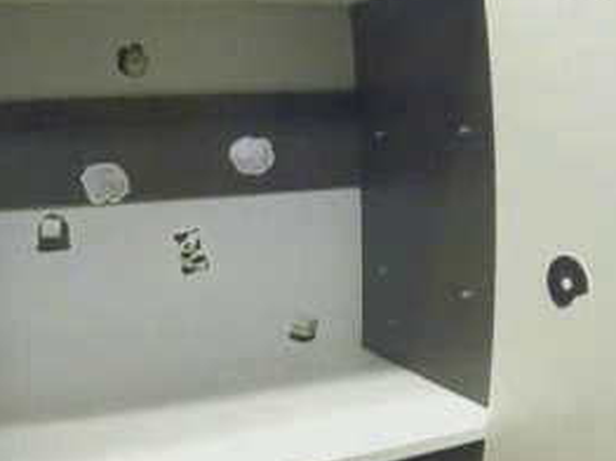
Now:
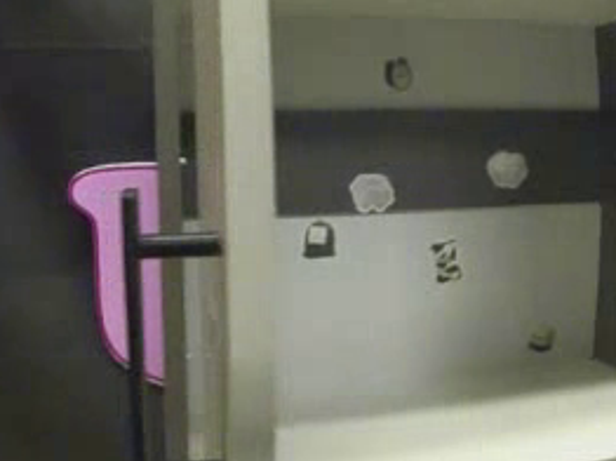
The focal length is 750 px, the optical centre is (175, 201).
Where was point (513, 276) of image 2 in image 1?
[267, 265]
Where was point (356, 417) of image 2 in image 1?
[101, 413]
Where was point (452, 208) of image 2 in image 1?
[194, 196]
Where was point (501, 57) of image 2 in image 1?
[243, 39]
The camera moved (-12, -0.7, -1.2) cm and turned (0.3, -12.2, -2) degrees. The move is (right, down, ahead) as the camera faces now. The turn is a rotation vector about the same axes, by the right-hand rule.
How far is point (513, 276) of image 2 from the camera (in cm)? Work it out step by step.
Match in image 1: (267, 265)
Lens distortion: too large to triangulate
Depth by eye ≈ 79.8 cm
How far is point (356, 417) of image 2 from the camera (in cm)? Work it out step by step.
Match in image 1: (101, 413)
Lens distortion: too large to triangulate
Depth by eye ≈ 69.8 cm
